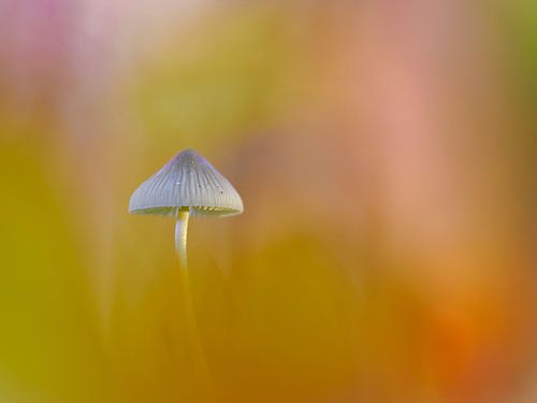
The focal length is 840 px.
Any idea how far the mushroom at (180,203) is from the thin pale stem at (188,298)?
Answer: 1.8 cm
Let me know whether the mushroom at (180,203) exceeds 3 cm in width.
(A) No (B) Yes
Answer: A
